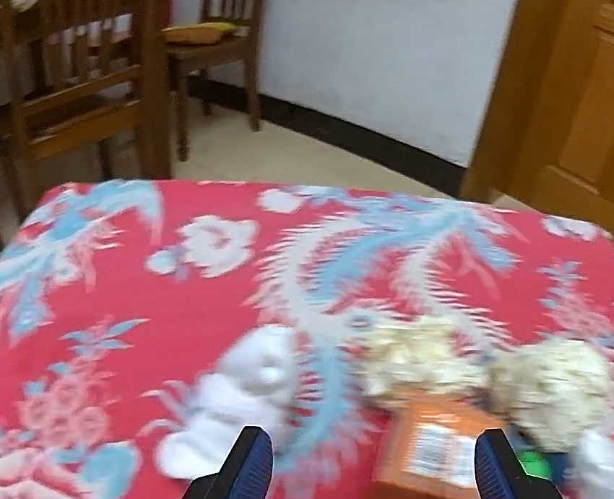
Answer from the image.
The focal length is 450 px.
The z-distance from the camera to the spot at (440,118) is 147.4 cm.
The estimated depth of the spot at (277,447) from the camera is 19.0 cm.
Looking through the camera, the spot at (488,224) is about 38.7 cm away.
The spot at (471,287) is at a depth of 31.1 cm.
